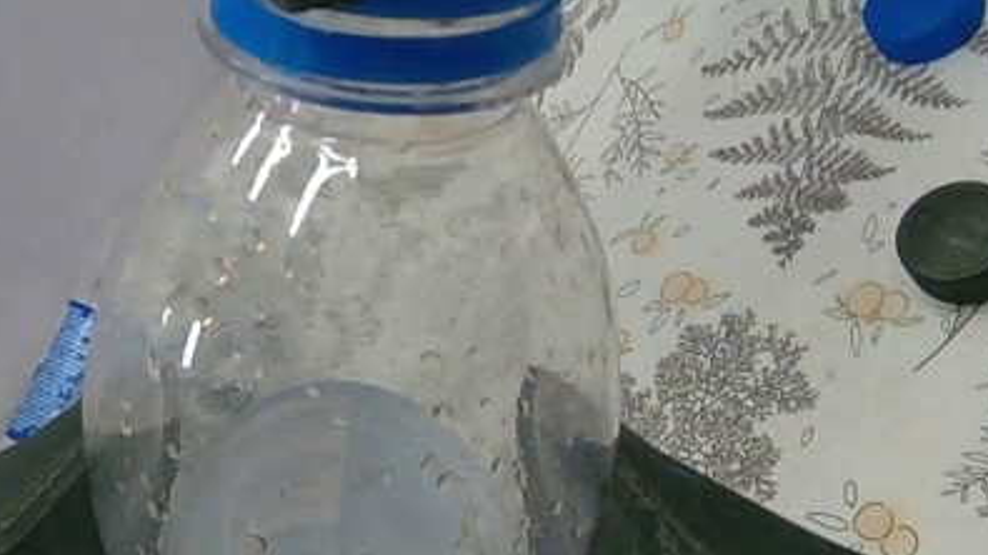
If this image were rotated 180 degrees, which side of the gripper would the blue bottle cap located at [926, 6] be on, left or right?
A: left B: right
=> A
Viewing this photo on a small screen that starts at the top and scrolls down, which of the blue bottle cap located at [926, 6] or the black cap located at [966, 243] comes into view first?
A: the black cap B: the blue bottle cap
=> B
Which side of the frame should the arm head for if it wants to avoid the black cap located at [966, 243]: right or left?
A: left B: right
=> A
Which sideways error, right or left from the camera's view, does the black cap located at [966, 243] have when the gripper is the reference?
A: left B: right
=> B
